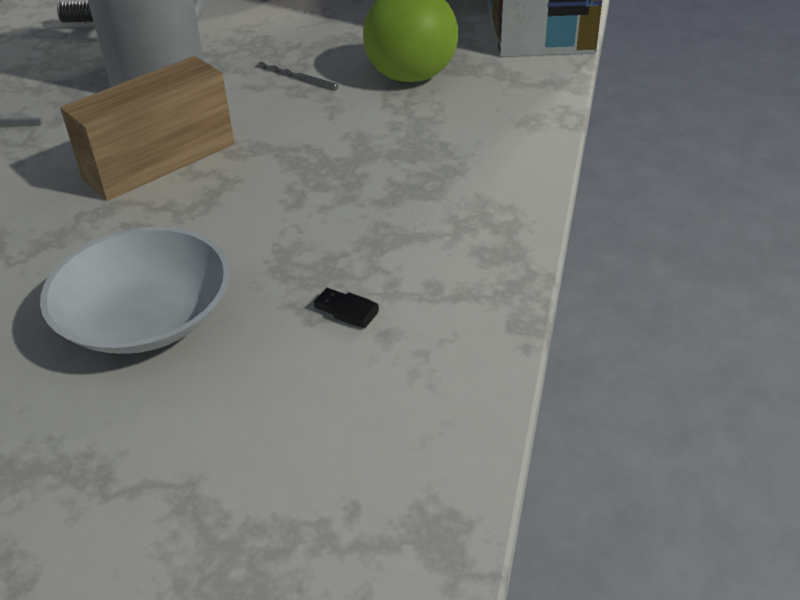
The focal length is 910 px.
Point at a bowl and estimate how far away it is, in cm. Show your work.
Location: (135, 289)
Endpoints: (42, 314), (228, 267)
Size in the image = √((228 − 42)² + (314 − 267)²) = 192 px
True size ≈ 8.7 cm
Depth = focal length × true size ÷ size in the image = 910 × 8.7 ÷ 192 = 41.2 cm
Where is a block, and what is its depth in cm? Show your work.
Location: (149, 126)
Endpoints: (75, 157), (226, 99)
Size in the image = √((226 − 75)² + (157 − 99)²) = 162 px
True size ≈ 9.3 cm
Depth = focal length × true size ÷ size in the image = 910 × 9.3 ÷ 162 = 52.2 cm
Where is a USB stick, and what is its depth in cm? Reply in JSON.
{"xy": [347, 307], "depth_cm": 43.4}
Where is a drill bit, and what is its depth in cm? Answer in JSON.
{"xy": [300, 76], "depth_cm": 61.8}
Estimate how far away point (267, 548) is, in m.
0.343
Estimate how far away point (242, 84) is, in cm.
61.9
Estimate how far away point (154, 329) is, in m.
0.431
